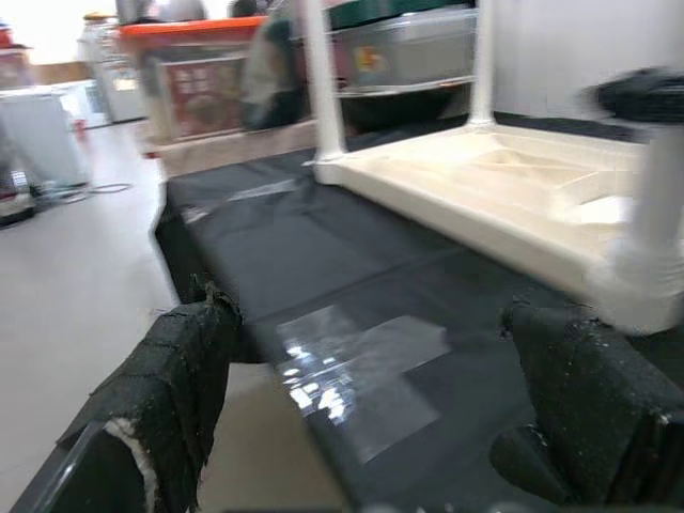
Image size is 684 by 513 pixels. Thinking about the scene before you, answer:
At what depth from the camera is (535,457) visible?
8.5 cm

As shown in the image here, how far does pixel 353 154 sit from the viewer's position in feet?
2.302

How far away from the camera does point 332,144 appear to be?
67.0cm

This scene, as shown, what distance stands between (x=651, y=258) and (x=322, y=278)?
11.08 inches

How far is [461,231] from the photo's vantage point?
19.19 inches

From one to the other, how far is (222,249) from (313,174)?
11.47 inches

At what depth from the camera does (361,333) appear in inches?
14.27

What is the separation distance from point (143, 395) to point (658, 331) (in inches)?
14.59

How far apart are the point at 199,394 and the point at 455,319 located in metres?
0.312

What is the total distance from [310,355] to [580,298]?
0.765 ft

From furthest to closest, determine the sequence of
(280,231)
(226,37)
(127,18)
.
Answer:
1. (127,18)
2. (226,37)
3. (280,231)

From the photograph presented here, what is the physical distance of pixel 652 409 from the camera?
0.061 m

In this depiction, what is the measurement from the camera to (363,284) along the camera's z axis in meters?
0.430

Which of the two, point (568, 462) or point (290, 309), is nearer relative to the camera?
point (568, 462)

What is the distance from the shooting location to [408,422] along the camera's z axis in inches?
10.86

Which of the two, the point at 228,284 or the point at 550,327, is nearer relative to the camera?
the point at 550,327

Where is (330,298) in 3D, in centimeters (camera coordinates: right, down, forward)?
(-1.4, 4.0, 41.4)

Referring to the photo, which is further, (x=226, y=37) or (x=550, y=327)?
(x=226, y=37)

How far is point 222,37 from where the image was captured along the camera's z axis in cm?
115.7

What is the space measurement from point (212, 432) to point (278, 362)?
0.265 meters

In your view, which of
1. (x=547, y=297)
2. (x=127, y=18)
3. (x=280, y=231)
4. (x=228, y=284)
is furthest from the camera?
(x=127, y=18)

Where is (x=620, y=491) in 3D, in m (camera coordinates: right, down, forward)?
(0.042, 0.036, 0.067)

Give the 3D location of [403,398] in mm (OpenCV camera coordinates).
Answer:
(39, 96, 295)
